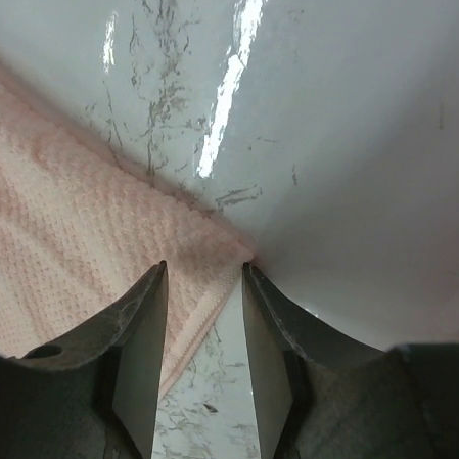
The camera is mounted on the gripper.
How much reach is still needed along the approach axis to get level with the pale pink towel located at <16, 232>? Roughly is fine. 4 cm
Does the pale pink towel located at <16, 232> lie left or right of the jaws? left
